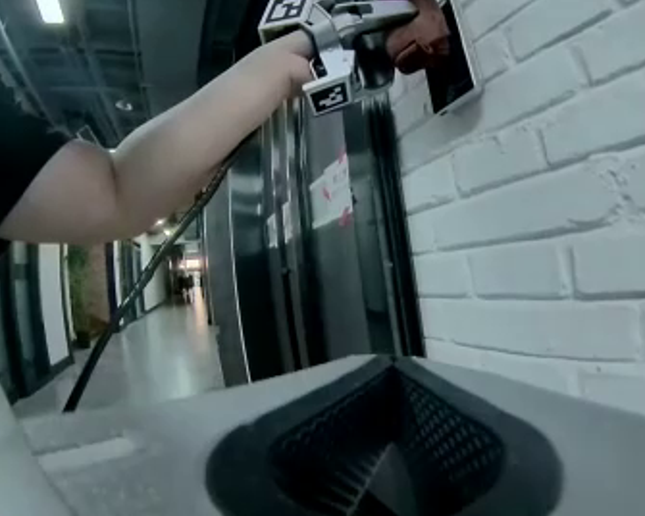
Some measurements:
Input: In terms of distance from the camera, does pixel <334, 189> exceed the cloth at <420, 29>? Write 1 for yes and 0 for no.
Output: 1
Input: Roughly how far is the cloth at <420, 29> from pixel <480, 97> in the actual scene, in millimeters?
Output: 111 mm
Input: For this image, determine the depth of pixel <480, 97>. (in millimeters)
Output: 275 mm
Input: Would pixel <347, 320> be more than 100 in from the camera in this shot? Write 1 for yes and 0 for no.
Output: 0
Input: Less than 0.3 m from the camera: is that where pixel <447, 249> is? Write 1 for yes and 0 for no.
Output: 0
